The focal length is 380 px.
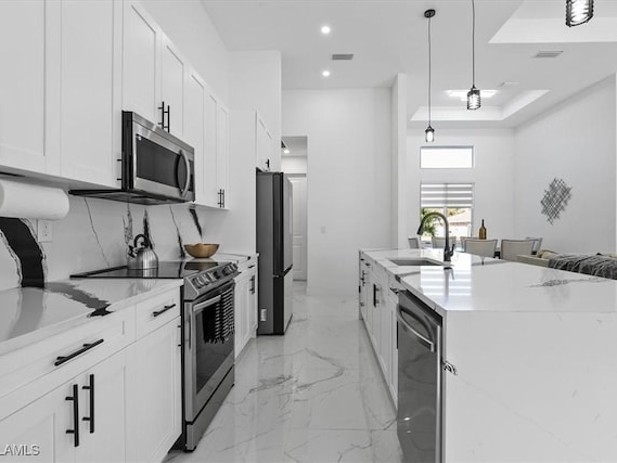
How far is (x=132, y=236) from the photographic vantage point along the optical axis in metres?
2.66

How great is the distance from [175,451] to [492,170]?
28.9ft

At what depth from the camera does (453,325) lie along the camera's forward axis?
1.21m

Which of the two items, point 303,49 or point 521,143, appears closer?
point 303,49

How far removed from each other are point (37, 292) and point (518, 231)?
9.22 metres

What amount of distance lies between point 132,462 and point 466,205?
8804mm

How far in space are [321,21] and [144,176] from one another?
132 inches

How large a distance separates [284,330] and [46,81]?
3253 millimetres

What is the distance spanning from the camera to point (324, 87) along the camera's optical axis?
6.35 meters

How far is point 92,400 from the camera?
46.4 inches

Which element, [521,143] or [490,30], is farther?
[521,143]

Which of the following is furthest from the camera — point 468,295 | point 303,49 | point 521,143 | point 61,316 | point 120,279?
point 521,143

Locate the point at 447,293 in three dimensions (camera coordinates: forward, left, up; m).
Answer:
(1.48, -0.54, -0.24)

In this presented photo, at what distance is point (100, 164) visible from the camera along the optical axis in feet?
5.67

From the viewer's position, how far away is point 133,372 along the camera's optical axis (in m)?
1.46

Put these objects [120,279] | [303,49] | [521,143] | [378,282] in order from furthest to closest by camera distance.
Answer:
1. [521,143]
2. [303,49]
3. [378,282]
4. [120,279]

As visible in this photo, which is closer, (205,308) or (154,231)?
(205,308)

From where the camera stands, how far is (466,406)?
120 cm

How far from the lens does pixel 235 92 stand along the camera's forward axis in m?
5.16

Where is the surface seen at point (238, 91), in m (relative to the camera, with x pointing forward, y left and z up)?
(5.16, 0.96, 1.90)

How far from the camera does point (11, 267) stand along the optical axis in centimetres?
159

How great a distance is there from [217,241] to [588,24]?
5327 millimetres

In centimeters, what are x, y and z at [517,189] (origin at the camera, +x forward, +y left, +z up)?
(864, -478, 97)
